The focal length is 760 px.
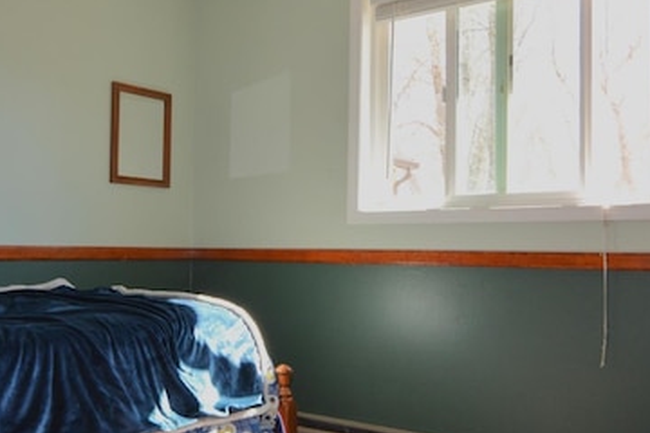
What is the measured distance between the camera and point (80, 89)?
137 inches

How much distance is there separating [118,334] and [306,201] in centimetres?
149

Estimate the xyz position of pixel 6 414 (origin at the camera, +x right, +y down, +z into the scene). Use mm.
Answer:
(-802, 498, 1878)

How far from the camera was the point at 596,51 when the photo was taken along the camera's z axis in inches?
115

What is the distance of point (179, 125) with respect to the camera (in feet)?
13.0

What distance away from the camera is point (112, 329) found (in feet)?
7.37

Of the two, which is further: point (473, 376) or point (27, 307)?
point (473, 376)

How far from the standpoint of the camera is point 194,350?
7.97ft

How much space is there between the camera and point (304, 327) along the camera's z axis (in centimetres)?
354

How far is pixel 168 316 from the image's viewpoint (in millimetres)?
2440

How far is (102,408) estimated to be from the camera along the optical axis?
6.82ft

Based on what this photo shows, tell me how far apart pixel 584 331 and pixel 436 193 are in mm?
853

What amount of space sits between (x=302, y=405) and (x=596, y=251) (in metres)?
1.54

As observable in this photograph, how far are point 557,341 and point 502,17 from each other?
132 cm

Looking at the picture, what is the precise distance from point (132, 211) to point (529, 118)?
192 centimetres

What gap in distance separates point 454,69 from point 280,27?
940 millimetres

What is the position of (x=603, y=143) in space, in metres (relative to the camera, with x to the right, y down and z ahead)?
(1.04, -0.27, 2.87)

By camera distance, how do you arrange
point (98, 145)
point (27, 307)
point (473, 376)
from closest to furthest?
point (27, 307), point (473, 376), point (98, 145)

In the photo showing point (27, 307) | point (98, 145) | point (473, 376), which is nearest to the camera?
point (27, 307)

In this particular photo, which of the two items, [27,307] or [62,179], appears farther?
[62,179]

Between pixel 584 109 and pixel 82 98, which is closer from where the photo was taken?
pixel 584 109

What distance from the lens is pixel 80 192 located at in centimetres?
349

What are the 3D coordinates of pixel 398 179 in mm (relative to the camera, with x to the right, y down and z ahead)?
(323, -162, 3384)
